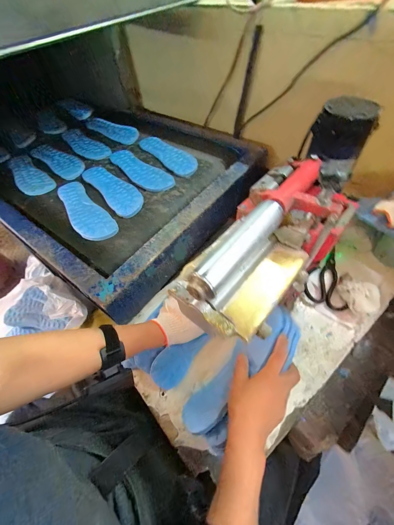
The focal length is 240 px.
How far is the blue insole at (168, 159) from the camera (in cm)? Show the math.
Edges: (144, 137), (194, 173)
Actual size ≈ 17.7 cm
Apparent size = √((194 - 144)² + (173 - 137)²) = 62 px
Distance from the camera = focal length · actual size / apparent size = 240 · 17.7 / 62 = 68.5 cm
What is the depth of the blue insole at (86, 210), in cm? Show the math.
Edges: (59, 187), (107, 239)
Actual size ≈ 16.7 cm
Apparent size = √((107 - 59)² + (239 - 187)²) = 71 px
Distance from the camera = focal length · actual size / apparent size = 240 · 16.7 / 71 = 56.5 cm
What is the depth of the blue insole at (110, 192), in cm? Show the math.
Edges: (91, 167), (138, 213)
Actual size ≈ 16.6 cm
Apparent size = √((138 - 91)² + (213 - 167)²) = 66 px
Distance from the camera = focal length · actual size / apparent size = 240 · 16.6 / 66 = 60.4 cm
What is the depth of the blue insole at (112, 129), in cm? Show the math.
Edges: (85, 123), (138, 138)
Actual size ≈ 18.9 cm
Apparent size = √((138 - 85)² + (138 - 123)²) = 55 px
Distance from the camera = focal length · actual size / apparent size = 240 · 18.9 / 55 = 82.5 cm
